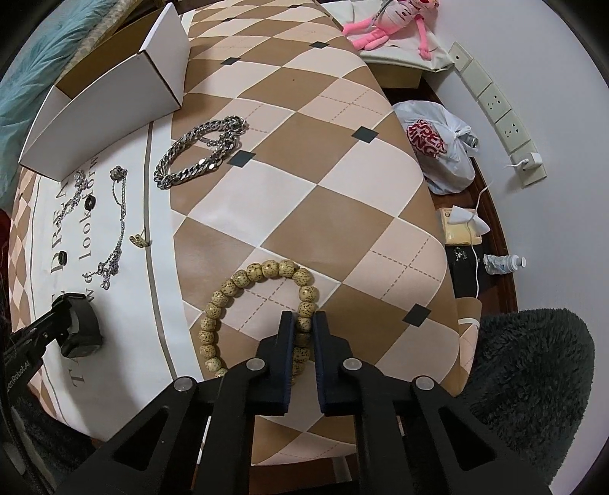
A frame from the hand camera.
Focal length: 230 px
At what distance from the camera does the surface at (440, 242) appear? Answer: 13.2 centimetres
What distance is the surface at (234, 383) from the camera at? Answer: 6.8 centimetres
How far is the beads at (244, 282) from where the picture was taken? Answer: 12.8 centimetres
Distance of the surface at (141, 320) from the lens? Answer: 12.9 centimetres
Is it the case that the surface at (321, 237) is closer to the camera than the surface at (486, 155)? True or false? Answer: True
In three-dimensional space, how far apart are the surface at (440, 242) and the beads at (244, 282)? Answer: 12.3 centimetres
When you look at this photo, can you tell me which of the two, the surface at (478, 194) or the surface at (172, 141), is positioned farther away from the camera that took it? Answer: The surface at (478, 194)
